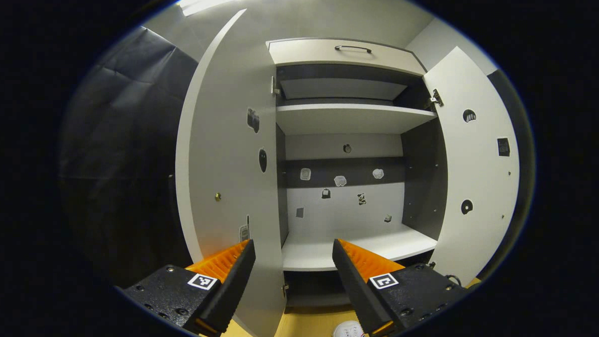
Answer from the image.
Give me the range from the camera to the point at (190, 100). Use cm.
10.3

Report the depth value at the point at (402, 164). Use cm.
61.8

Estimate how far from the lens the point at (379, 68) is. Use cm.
40.2

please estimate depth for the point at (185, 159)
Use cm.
10.0

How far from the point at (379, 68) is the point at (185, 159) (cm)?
60.8

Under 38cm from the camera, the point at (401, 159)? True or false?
false

